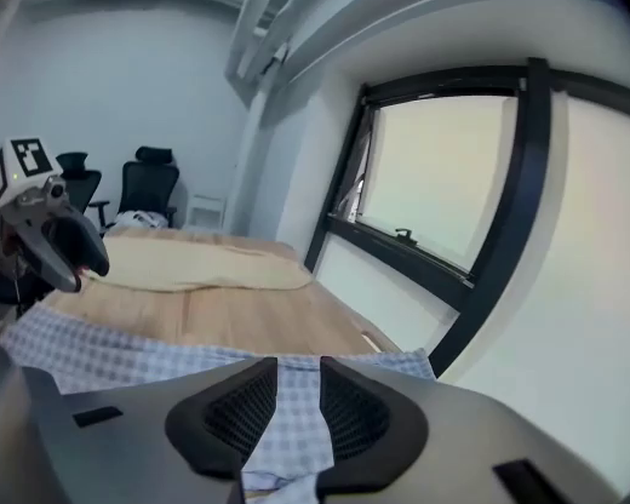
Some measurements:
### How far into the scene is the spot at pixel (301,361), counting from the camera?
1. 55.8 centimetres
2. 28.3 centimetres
2

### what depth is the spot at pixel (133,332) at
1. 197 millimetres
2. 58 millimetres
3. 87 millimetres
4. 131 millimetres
1

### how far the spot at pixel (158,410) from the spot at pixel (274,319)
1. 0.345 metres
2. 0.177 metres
1

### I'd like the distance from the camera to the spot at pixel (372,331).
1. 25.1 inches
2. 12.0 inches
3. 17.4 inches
3

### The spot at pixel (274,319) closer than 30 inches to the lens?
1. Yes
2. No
1

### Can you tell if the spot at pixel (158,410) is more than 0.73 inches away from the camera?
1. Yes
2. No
1

